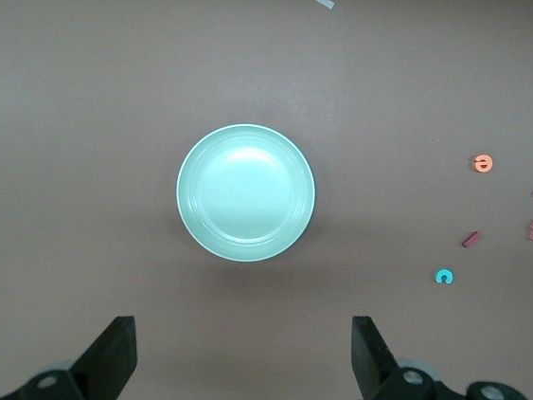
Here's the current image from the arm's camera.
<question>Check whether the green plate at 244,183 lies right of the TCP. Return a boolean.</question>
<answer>False</answer>
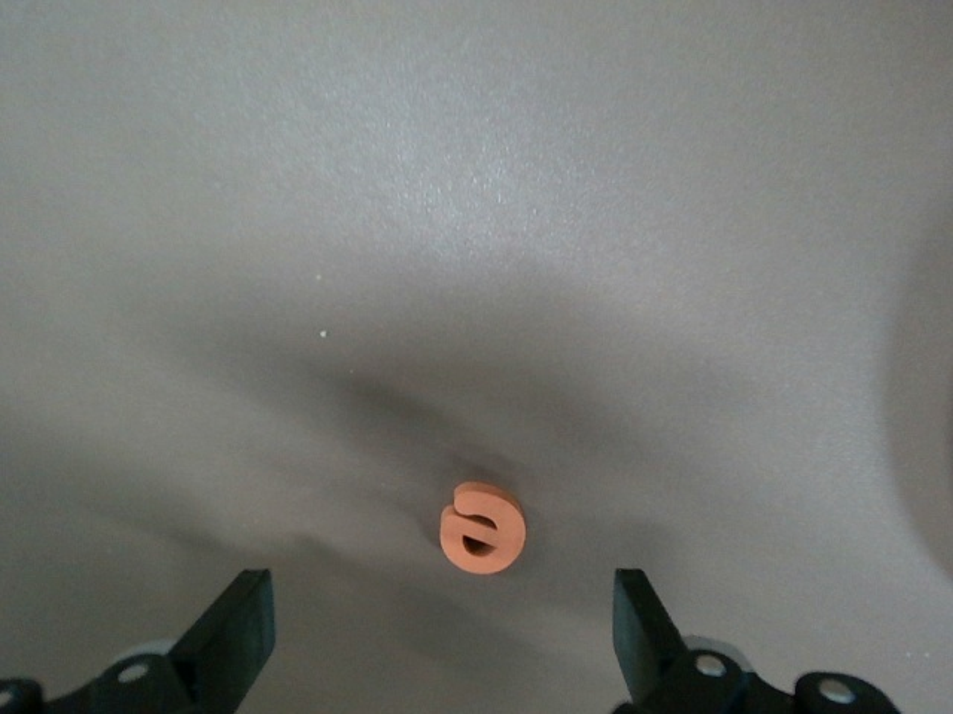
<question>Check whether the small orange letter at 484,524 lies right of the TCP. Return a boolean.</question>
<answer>True</answer>
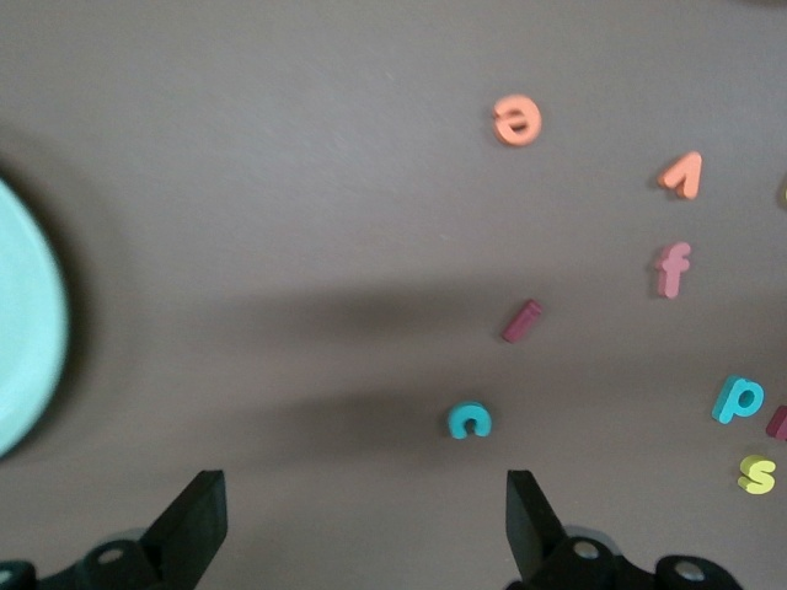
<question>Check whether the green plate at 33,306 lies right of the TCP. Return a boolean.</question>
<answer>False</answer>
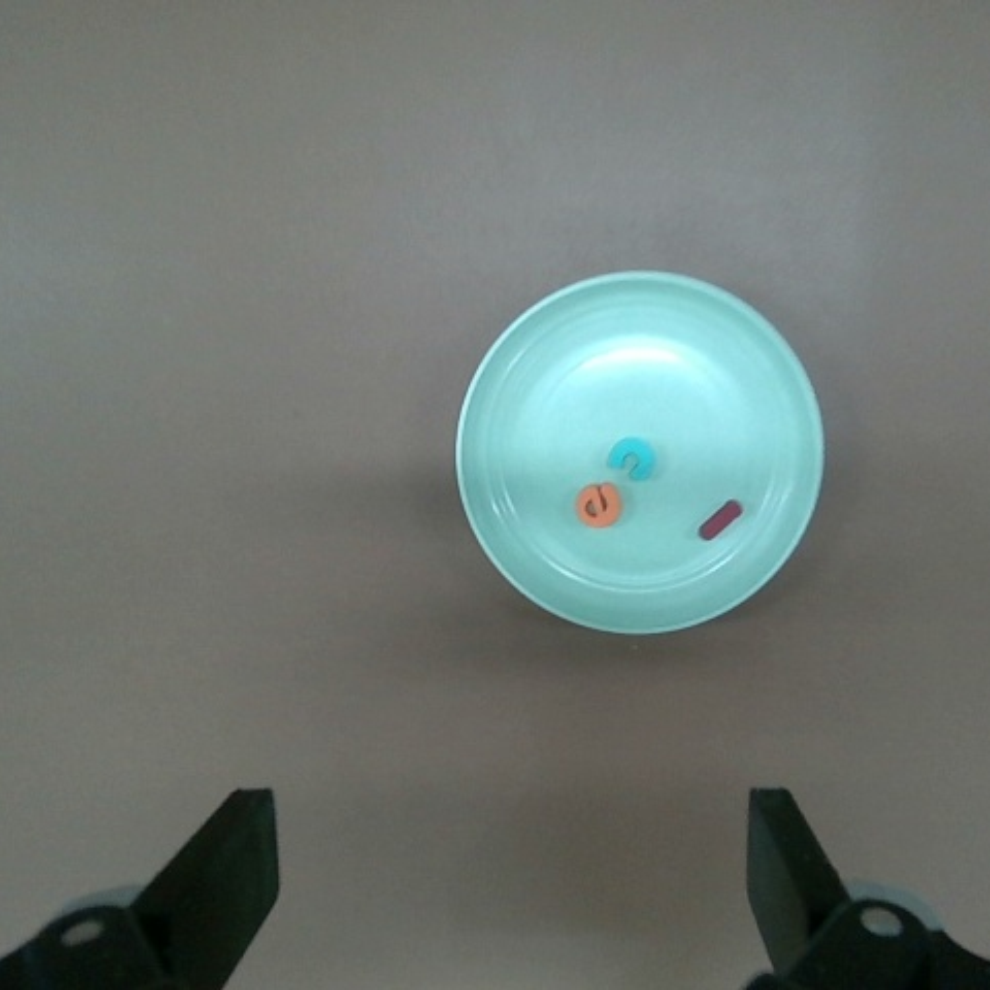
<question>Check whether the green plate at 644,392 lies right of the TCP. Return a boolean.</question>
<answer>True</answer>
